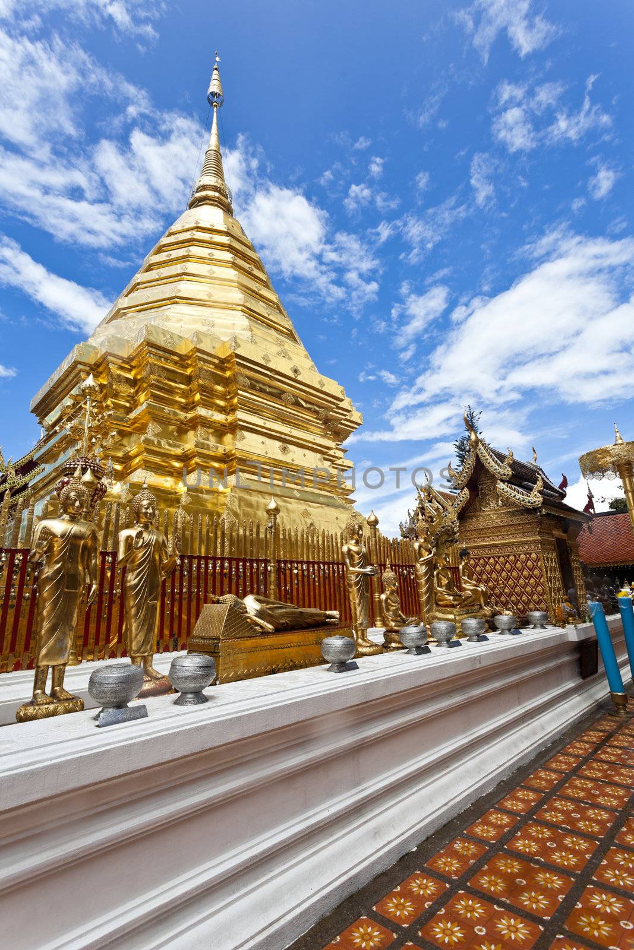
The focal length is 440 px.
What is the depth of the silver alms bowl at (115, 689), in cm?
169.4
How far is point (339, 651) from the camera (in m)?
2.71
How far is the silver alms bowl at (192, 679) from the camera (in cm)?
194.2
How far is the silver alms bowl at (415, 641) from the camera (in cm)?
330.5
